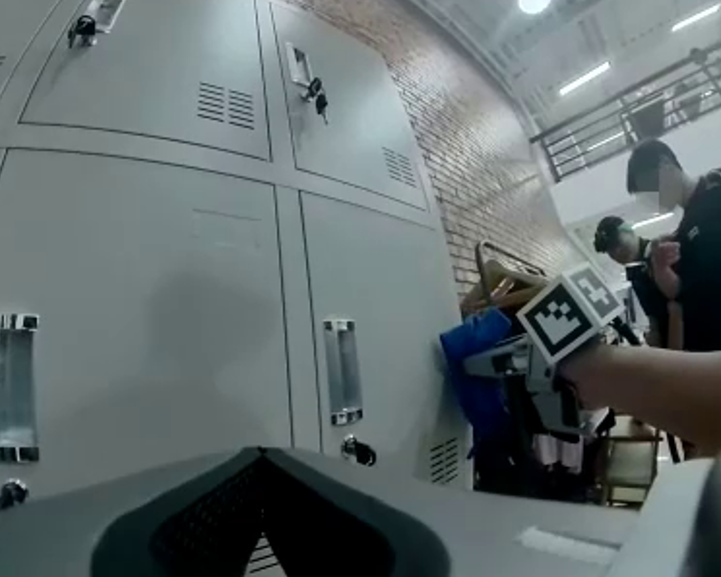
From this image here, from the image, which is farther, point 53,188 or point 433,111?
point 433,111

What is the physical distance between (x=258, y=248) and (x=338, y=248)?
0.100 metres

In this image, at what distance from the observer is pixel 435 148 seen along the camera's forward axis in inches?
88.90

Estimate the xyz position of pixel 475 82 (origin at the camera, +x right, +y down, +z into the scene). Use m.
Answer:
(1.871, -3.018, 4.045)

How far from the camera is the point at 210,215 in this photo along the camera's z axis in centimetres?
23.6

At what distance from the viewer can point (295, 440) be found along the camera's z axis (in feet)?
0.782

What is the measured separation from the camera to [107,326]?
0.155 m

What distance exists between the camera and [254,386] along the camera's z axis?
0.737ft

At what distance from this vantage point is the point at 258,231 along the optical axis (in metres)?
0.268

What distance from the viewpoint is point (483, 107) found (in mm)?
3755

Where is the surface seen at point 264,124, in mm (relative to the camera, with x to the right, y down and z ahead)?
(-103, -199, 314)

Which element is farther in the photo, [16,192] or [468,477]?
[468,477]

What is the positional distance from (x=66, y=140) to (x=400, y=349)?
414 mm

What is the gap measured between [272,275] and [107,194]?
16.4cm

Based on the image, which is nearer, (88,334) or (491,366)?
(88,334)

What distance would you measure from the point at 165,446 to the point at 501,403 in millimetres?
393

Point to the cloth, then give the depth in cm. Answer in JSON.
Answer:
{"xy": [479, 347], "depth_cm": 39.4}

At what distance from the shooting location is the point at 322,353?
28.2cm
